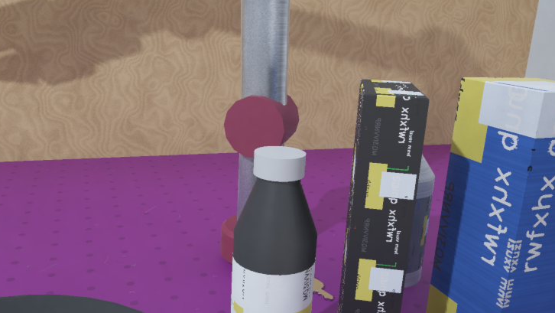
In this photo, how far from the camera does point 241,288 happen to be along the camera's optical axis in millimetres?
299

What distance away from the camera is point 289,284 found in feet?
0.958

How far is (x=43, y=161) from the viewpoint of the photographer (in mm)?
806

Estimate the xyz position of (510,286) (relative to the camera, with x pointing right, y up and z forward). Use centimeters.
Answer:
(15.0, -8.4, 33.0)

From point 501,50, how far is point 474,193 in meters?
0.838

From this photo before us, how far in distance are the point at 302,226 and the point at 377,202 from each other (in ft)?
0.161

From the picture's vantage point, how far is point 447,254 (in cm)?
37.7

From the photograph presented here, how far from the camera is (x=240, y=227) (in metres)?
0.297

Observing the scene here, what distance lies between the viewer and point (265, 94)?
0.464m

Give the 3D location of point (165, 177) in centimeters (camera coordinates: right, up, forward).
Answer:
(-16.8, -3.1, 76.5)

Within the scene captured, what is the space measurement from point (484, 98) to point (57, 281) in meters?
0.384

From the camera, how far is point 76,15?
77.9 cm

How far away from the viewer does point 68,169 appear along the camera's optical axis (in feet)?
2.543

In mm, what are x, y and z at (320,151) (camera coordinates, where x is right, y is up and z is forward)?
(82, 10, 973)

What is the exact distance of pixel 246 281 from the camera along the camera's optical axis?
295mm
